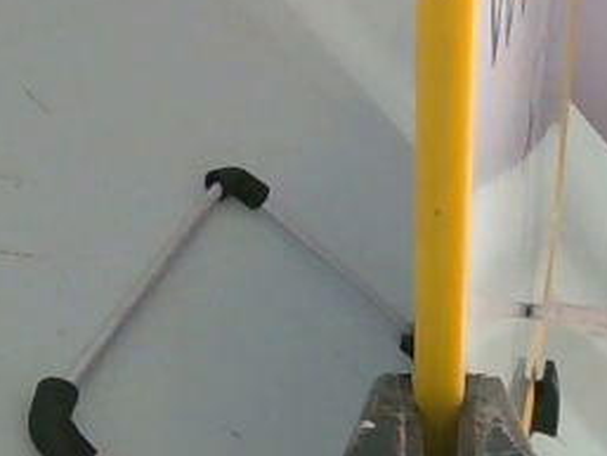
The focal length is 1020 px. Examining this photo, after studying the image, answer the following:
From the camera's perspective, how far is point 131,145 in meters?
0.372

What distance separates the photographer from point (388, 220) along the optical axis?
1.517ft

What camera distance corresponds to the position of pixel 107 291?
32.1 cm

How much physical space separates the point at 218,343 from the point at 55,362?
0.062 meters

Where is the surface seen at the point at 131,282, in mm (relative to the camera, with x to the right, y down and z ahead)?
(-52, 17, 330)

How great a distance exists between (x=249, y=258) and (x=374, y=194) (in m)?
0.108

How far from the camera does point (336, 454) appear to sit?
0.343 meters

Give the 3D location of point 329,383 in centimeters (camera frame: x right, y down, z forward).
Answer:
(1.0, 5.5, 36.2)

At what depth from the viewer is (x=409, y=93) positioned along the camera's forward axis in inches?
22.13

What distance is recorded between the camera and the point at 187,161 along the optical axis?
388 mm

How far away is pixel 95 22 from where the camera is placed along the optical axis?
404 millimetres

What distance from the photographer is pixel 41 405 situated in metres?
0.276

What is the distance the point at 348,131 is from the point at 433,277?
0.378 meters

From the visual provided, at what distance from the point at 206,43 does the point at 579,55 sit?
41.2cm

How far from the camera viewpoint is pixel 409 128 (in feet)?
1.759

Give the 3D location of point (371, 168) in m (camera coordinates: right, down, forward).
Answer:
(0.034, -0.027, 0.480)

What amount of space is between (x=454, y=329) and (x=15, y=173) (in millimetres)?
233
